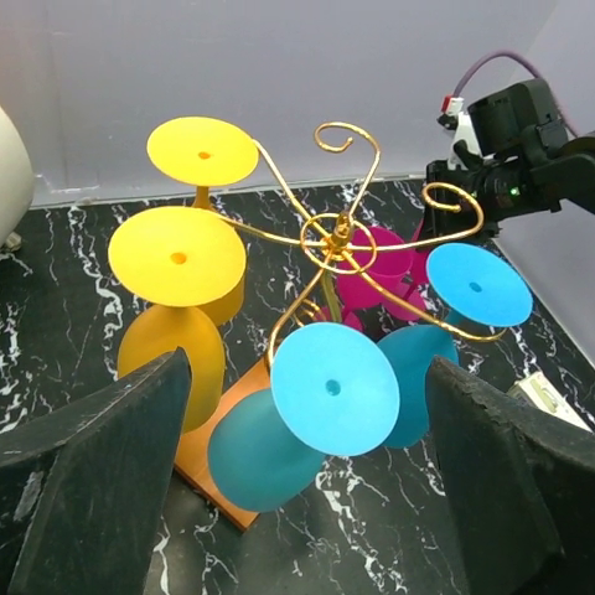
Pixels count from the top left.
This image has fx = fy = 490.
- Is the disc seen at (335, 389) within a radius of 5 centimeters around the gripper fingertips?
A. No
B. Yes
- A
